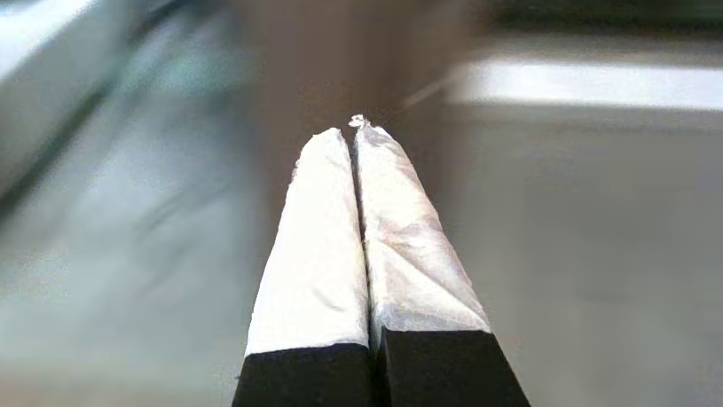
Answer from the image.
* **d(the spot at <610, 400>, the spot at <499, 217>) (centimetres):** 57
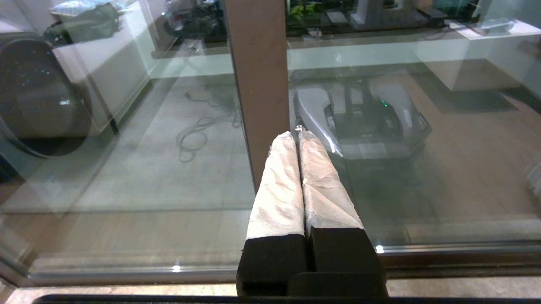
* **d(the spot at <244, 51>, the spot at <169, 275>) (centimetres):** 89
